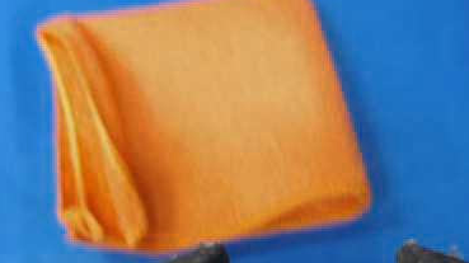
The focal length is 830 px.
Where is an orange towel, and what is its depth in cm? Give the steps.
Pixel: (203, 125)
Edge pixels: (57, 143), (342, 96)
Span in pixels = √((342 - 57)² + (143 - 96)²) = 289 px
Real span ≈ 14.0 cm
Depth = focal length · real span / span in pixels = 830 · 14.0 / 289 = 40.2 cm
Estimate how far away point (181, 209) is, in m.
0.38
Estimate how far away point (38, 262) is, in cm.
37.7
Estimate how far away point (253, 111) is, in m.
0.41
